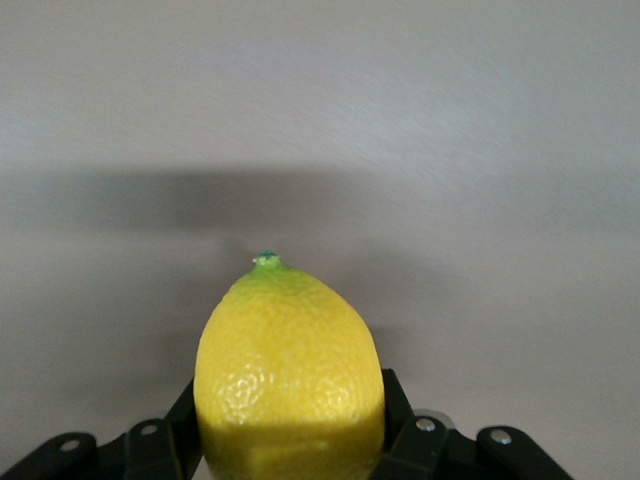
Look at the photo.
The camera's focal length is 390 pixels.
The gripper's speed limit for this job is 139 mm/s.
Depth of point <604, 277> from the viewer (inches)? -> 7.2
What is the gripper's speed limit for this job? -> The gripper's speed limit is 139 mm/s.
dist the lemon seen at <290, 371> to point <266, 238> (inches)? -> 3.0
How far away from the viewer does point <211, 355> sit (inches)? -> 4.8
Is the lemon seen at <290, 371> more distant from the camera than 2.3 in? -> yes
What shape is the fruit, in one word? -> Oval
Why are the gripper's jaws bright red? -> The gripper's jaws are actually black, not bright red.
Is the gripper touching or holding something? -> Yes, the gripper has a piece of fruit between its jaws.
